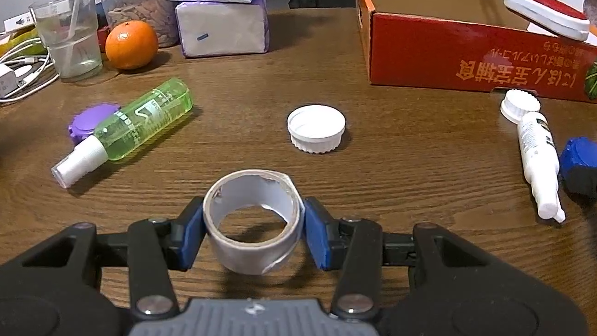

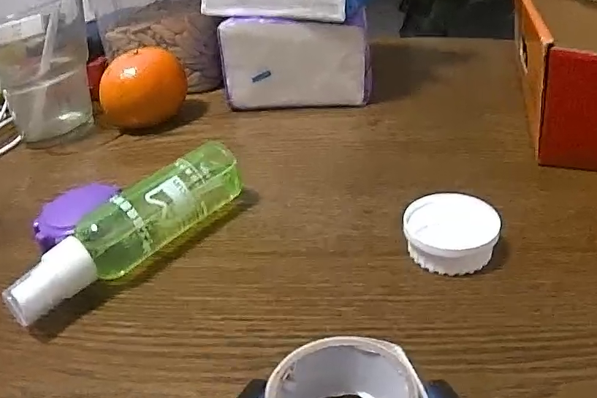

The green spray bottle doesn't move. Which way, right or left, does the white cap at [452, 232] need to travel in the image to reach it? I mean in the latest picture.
left

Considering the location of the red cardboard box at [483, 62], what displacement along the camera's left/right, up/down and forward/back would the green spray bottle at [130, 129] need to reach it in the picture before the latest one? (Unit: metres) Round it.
0.30m to the right, 0.06m up and 0.03m forward

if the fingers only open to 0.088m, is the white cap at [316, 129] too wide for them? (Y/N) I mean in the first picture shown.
N

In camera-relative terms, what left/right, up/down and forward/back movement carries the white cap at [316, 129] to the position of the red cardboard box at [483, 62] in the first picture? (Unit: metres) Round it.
0.17m to the right, 0.06m up and 0.03m forward

